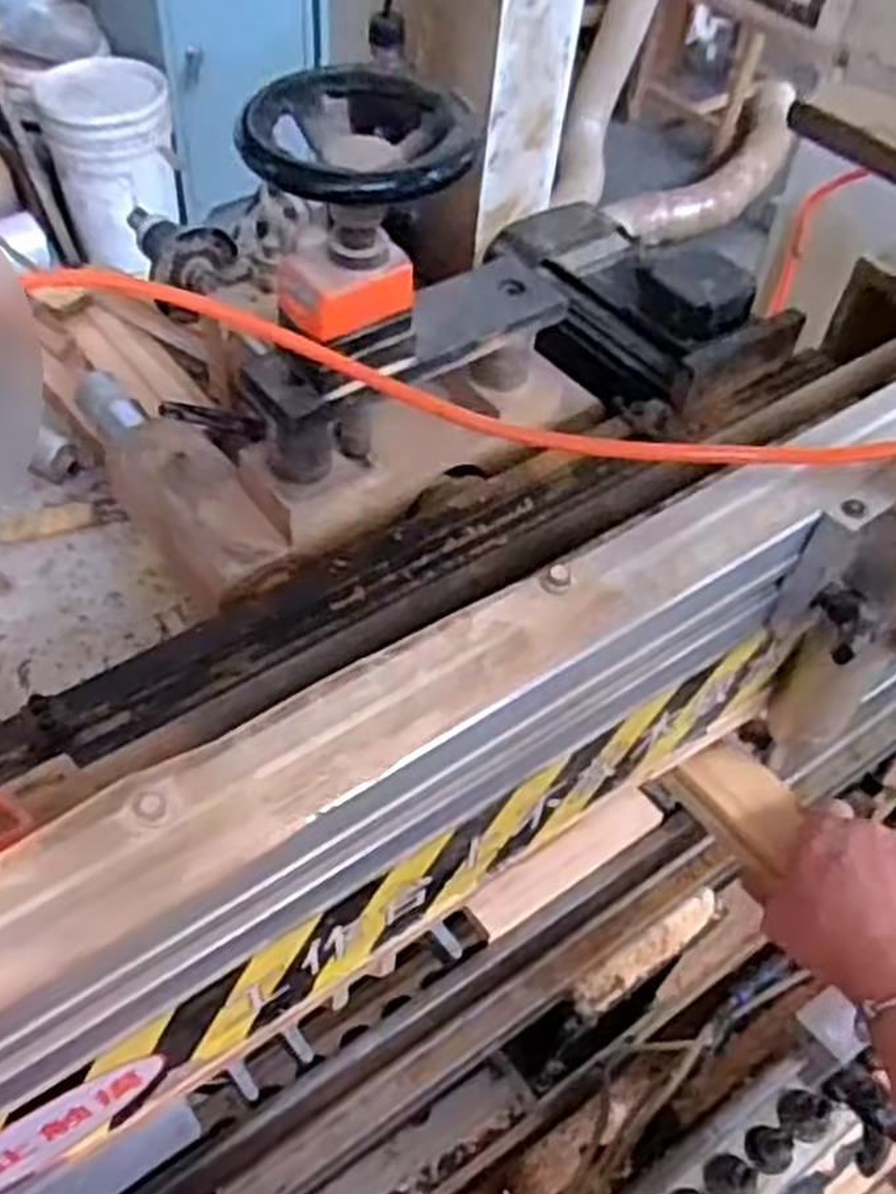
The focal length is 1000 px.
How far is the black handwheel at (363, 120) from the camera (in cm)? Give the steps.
Edge pixels: (244, 106), (470, 169)
True size ≈ 11.7 cm
Apparent size = √((470 - 244)² + (169 - 106)²) = 235 px
Depth = focal length · true size / apparent size = 1000 · 11.7 / 235 = 49.8 cm
